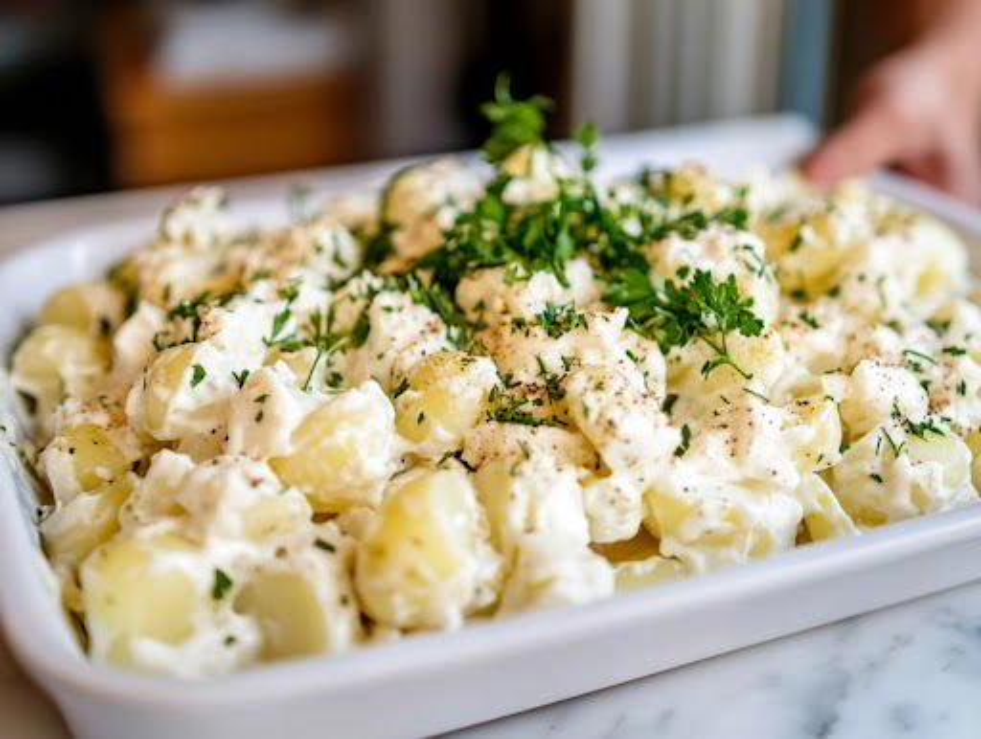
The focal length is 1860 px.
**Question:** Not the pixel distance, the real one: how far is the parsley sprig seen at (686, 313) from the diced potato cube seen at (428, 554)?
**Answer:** 10.9 cm.

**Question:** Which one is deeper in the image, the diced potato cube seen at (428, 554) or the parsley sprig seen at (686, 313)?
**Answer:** The parsley sprig.

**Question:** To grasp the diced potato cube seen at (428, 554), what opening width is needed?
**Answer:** 2.9 cm.

